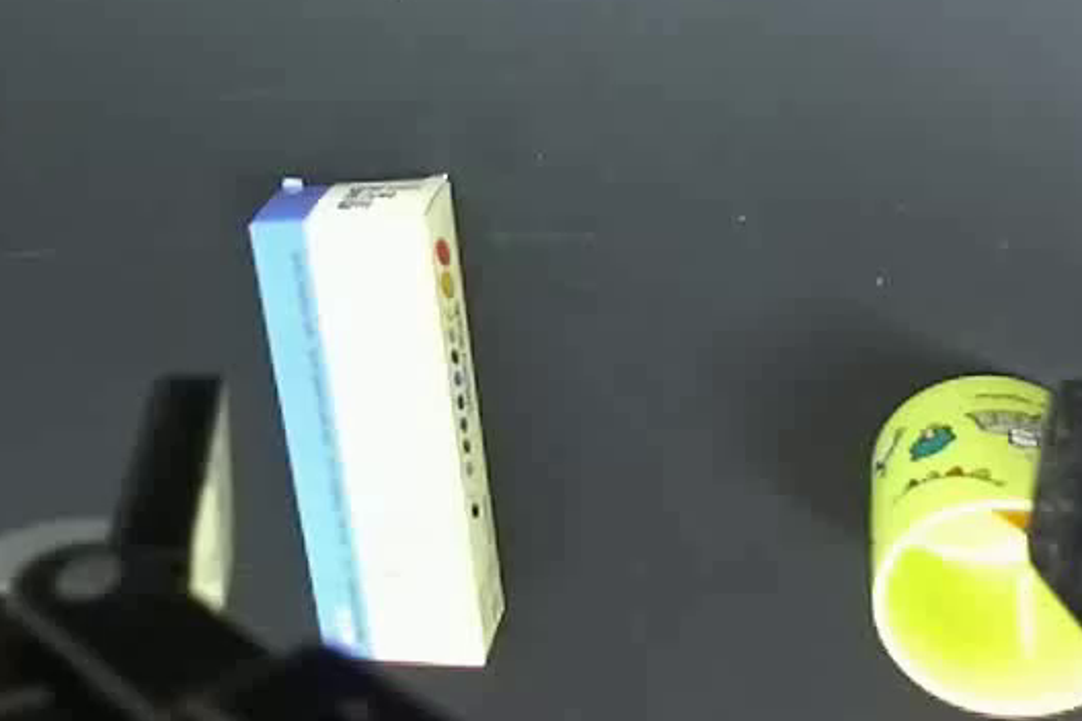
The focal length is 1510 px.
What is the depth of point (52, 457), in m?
0.721
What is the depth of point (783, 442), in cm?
61.3
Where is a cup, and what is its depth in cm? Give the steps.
Location: (984, 641)
Opposite edges: (925, 389), (1024, 718)
Size in pixels = √((1024 - 925)² + (718 - 389)²) = 344 px
Actual size ≈ 12.3 cm
Depth = focal length · actual size / size in pixels = 1510 · 12.3 / 344 = 54.0 cm
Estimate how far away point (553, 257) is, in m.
0.610
